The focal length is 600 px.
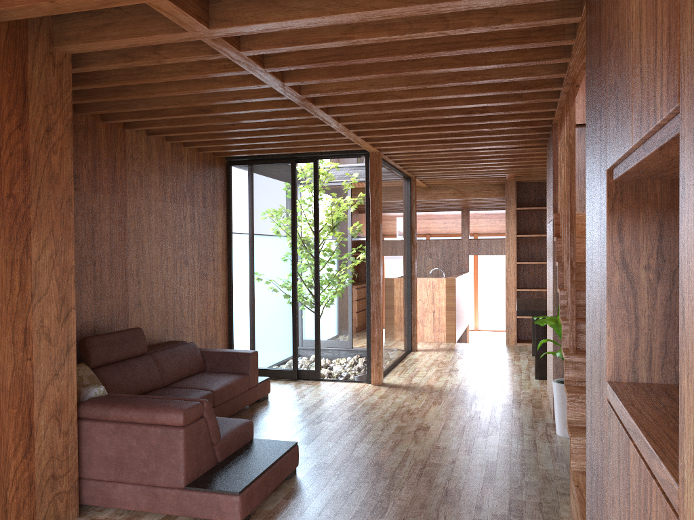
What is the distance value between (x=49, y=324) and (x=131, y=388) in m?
1.46

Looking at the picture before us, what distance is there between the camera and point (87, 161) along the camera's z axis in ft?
14.0

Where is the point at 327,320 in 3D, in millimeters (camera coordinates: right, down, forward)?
(-410, 787, 8265)

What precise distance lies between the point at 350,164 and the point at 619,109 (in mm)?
6656

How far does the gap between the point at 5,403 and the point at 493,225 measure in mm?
9379

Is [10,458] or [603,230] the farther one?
[10,458]

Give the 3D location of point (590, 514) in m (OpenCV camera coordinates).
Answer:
(0.87, 0.94, 2.24)

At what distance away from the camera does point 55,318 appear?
285cm

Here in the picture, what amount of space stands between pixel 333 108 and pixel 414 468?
2.48 metres

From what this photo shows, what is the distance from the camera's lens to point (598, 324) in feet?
6.62

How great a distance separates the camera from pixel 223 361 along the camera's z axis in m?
5.11

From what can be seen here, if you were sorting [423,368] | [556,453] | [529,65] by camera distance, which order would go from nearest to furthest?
[529,65] < [556,453] < [423,368]

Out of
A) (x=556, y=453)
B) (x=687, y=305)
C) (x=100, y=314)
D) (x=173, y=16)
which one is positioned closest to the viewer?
(x=687, y=305)

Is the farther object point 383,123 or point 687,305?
point 383,123

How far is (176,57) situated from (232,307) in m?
3.66

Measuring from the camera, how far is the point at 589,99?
2.23 meters

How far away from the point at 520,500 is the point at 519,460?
62 centimetres

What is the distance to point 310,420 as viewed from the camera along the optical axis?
15.4ft

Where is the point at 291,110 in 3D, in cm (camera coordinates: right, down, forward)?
(-47, -111, 435)

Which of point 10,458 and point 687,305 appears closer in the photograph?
point 687,305

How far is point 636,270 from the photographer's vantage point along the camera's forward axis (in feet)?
5.91

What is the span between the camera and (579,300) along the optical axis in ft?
12.6

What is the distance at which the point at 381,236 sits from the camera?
19.5ft
